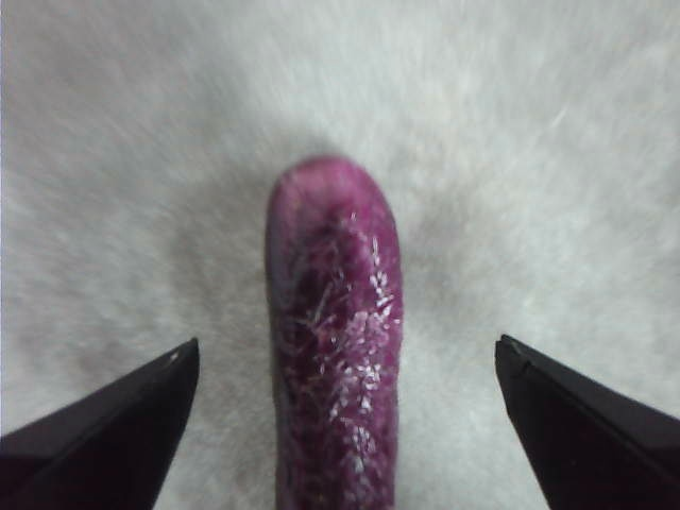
approach-axis distance from the jaw tips to the eggplant at (x=335, y=340):
8 millimeters
